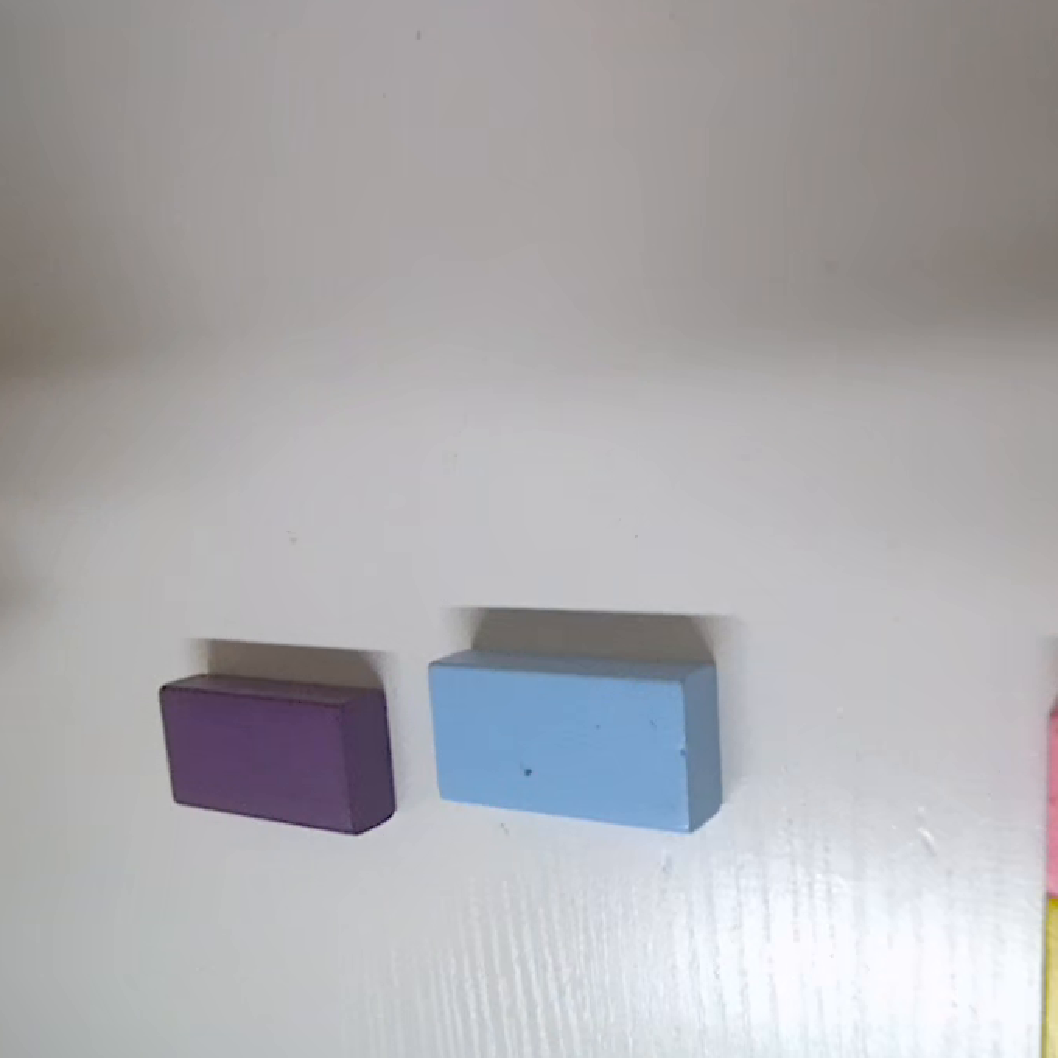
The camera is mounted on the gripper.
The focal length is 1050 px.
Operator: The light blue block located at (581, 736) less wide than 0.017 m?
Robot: No.
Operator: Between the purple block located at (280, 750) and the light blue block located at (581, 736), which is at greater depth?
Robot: The purple block.
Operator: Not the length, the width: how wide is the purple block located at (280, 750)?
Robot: Approximately 0.031 m.
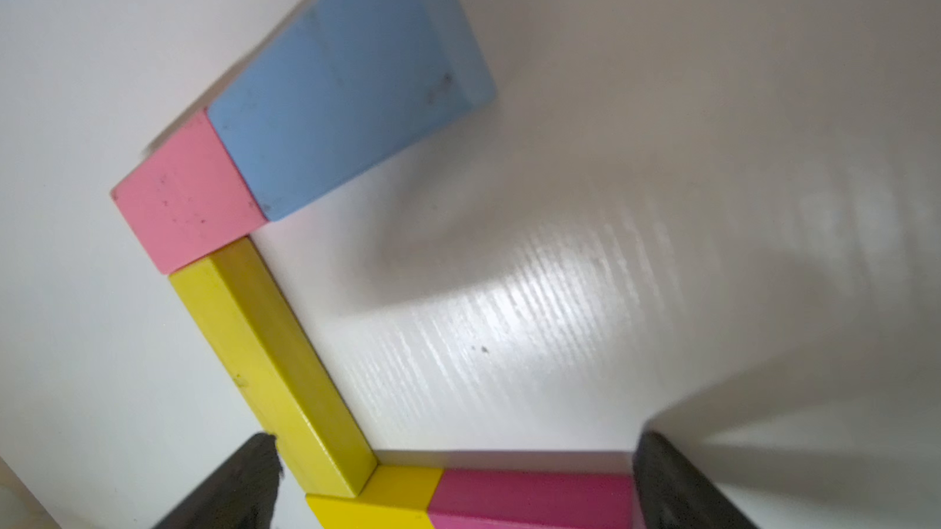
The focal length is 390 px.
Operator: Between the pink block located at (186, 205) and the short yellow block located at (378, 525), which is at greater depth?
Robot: The short yellow block.
